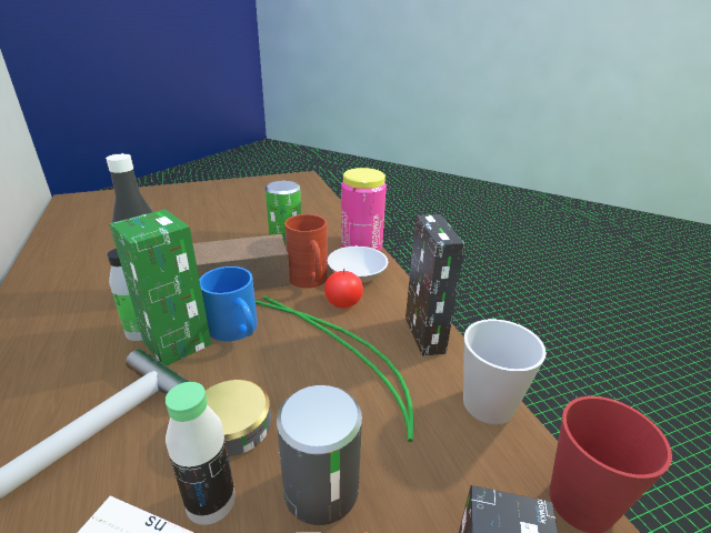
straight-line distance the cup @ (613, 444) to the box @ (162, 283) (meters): 0.516
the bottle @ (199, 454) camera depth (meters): 0.355
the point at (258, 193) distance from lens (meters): 1.122
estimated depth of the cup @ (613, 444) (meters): 0.419
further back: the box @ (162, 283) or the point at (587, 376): point at (587, 376)
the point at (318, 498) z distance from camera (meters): 0.379
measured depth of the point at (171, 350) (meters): 0.573
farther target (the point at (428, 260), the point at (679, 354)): point at (679, 354)
